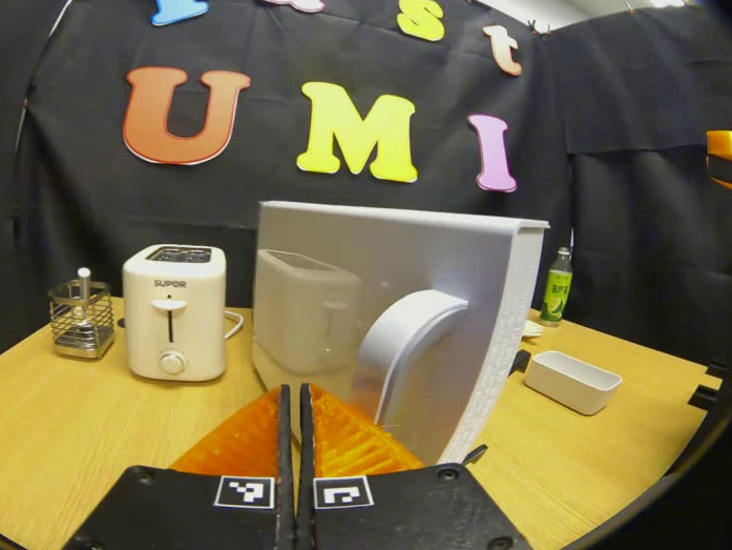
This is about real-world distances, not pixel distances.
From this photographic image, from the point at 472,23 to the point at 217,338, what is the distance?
138.5 centimetres

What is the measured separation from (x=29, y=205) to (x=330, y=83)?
83.7 cm

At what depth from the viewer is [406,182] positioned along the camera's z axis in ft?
2.944

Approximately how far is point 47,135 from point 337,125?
73.4 cm

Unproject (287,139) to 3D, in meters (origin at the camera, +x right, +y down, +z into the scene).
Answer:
(-0.182, -0.374, 0.738)

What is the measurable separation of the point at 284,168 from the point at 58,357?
66.0 cm

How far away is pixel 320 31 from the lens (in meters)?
0.708

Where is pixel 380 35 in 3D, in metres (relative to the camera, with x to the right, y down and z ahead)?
(0.089, -0.816, 0.781)

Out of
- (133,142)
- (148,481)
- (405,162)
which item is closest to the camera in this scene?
(148,481)

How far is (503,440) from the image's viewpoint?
284mm

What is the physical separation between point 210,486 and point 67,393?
12.34 inches

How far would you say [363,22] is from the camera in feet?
2.460

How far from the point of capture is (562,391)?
35.1cm

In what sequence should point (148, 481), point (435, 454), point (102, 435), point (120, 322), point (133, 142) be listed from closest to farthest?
point (148, 481)
point (435, 454)
point (102, 435)
point (120, 322)
point (133, 142)

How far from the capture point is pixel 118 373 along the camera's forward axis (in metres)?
0.294

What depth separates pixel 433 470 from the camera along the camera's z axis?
0.249 feet

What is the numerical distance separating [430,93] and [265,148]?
0.560 m

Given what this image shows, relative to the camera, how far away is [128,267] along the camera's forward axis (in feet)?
0.916

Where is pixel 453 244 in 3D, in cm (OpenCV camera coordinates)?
(3.8, -1.4, 14.1)

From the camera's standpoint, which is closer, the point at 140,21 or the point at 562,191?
the point at 140,21

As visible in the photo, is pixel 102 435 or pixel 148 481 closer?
pixel 148 481

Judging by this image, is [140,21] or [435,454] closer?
[435,454]

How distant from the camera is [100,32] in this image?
41.7 centimetres
